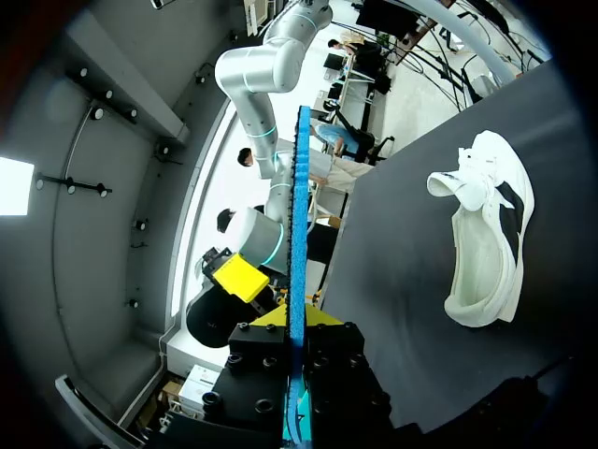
Which is more close to camera, the surface at (147, 254) or the surface at (445, 138)?
Comparing the surface at (147, 254) with the surface at (445, 138), the nearer to the camera is the surface at (445, 138).
I'd like to know the distance between the surface at (147, 254) and the surface at (386, 212).
A string stretched from the surface at (147, 254) to the surface at (386, 212) would measure 140.5 inches.
How much distance separates the camera from the surface at (386, 212)?
The estimated depth of the surface at (386, 212) from the camera is 22.9 inches.
camera to the surface at (146, 319) distance pls
The surface at (146, 319) appears at a camera distance of 103.8 inches.
Give the 3D distance separating the surface at (146, 319) and the surface at (401, 325).
The estimated distance from the surface at (401, 325) to the surface at (146, 319) is 162.5 inches.
